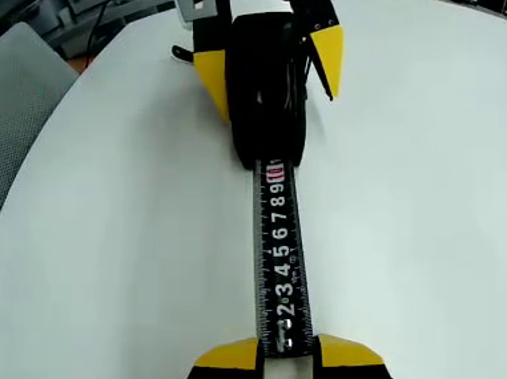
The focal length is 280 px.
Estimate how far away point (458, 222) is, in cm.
15.6
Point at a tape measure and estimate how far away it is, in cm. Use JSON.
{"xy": [284, 322], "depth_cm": 11.8}
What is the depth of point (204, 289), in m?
0.142
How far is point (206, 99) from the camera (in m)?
0.231
